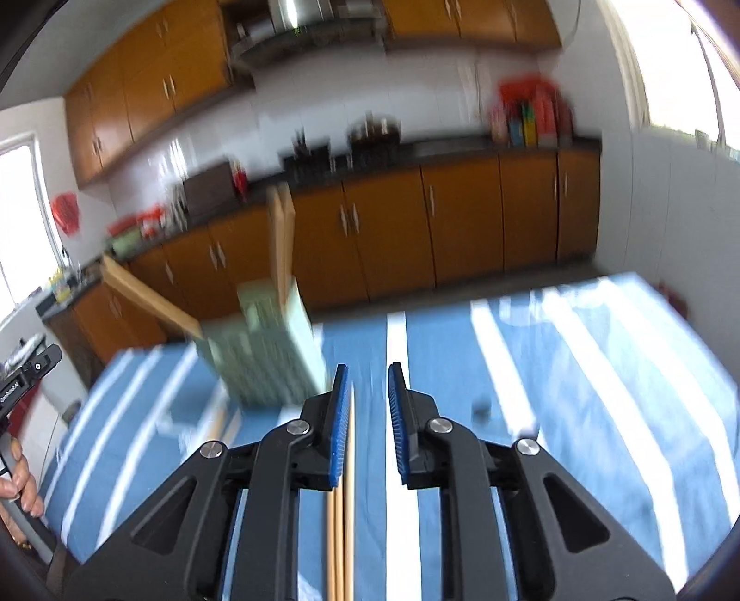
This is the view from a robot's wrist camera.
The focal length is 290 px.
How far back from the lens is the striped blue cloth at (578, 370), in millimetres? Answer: 278 mm
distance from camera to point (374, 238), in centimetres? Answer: 138.1 cm
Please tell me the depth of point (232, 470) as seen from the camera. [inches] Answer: 2.5 in
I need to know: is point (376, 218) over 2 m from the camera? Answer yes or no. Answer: no
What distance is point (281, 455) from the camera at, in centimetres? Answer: 6.5 cm
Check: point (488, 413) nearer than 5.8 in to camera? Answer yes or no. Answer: no
